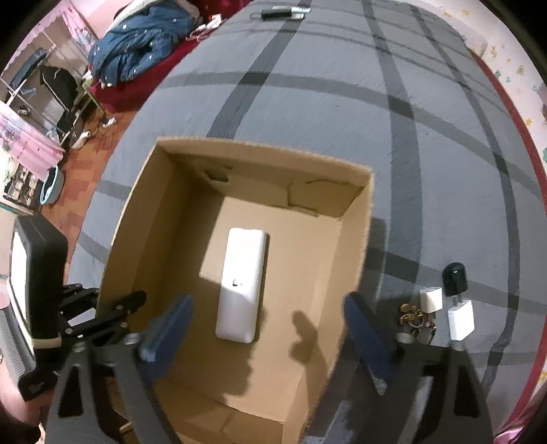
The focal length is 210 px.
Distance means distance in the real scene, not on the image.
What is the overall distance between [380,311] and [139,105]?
1.797 meters

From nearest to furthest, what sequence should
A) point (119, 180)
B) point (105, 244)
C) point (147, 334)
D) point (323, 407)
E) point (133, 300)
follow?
point (147, 334) < point (133, 300) < point (323, 407) < point (105, 244) < point (119, 180)

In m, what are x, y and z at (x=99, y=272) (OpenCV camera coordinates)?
(-0.296, 0.061, 0.274)

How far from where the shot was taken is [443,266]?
224 millimetres

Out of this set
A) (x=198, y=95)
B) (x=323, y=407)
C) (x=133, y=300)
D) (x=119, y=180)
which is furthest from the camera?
(x=198, y=95)

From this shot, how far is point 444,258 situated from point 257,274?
0.268 meters

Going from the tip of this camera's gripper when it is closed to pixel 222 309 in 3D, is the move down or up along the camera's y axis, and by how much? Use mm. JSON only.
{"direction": "down", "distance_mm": 46}

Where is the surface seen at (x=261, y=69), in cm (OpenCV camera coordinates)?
(-2.0, -36.8, 35.3)

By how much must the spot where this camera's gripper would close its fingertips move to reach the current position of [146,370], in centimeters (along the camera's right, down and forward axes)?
(-5.0, 1.6, -6.9)

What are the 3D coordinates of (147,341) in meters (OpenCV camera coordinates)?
(-0.052, 0.044, 0.070)

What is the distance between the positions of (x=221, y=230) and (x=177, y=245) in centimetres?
6.5

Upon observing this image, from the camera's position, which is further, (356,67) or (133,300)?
(356,67)

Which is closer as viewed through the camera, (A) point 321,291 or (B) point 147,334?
(B) point 147,334

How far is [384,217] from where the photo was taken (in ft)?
0.825

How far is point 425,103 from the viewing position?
29.1 centimetres

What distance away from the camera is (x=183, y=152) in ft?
0.637

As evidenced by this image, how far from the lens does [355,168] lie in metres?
0.156

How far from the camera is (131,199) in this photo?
172 millimetres

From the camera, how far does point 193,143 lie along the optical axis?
0.593ft

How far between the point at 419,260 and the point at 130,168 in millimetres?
497

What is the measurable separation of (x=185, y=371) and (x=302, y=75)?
55.7cm

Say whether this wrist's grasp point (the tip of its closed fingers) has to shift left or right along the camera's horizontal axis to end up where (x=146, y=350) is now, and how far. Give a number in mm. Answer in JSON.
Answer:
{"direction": "left", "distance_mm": 51}

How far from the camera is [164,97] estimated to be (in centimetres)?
36.1

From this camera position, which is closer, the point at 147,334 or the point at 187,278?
the point at 147,334

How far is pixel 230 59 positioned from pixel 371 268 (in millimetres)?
545

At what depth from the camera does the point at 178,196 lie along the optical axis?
24.9cm

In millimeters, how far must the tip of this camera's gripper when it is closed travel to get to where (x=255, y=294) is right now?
108
